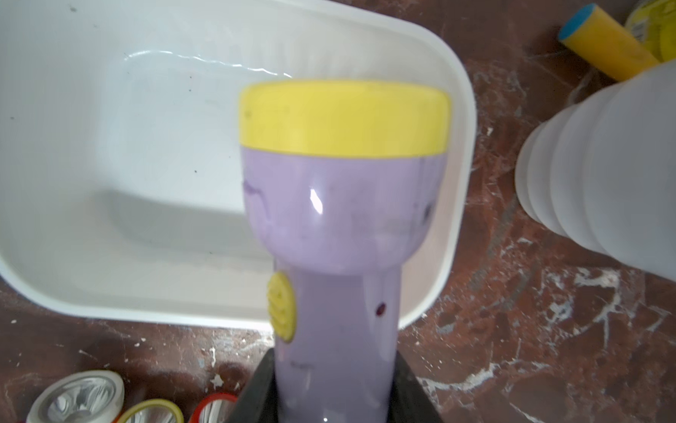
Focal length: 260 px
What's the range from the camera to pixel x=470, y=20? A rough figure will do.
approx. 0.21 metres
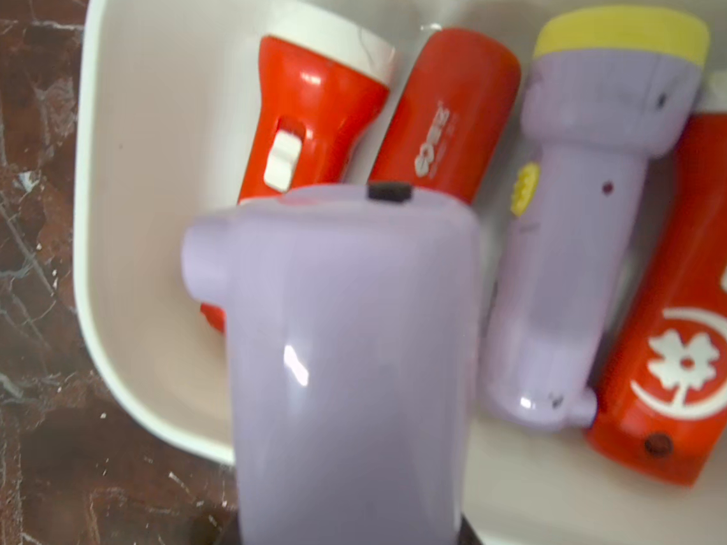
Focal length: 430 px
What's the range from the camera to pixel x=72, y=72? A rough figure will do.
approx. 0.21 metres
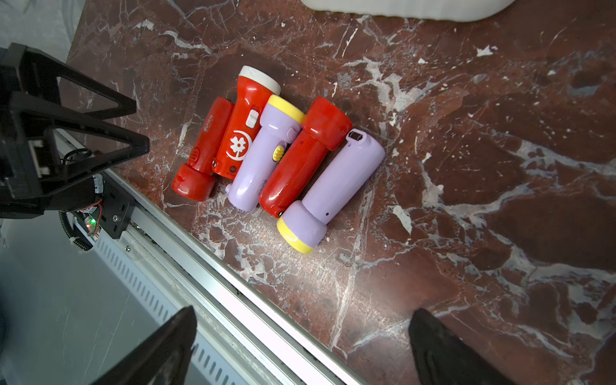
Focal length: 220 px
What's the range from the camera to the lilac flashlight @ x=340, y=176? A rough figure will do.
approx. 0.20 metres
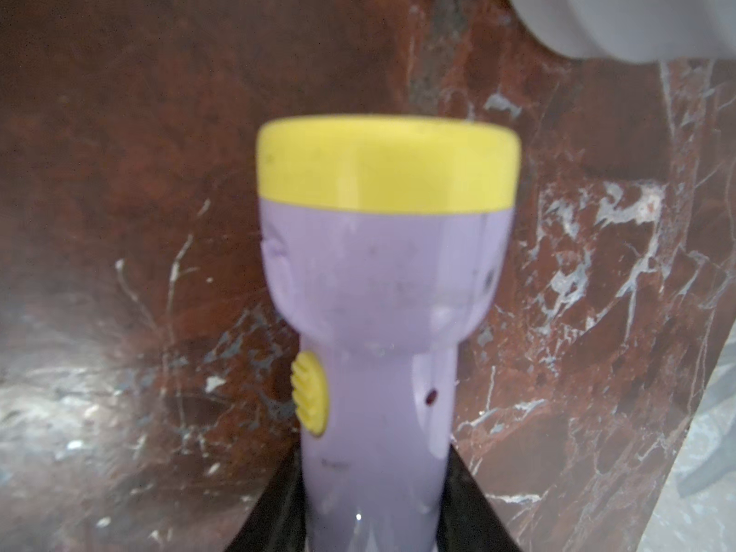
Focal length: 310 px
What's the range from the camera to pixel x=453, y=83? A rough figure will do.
approx. 0.09 metres
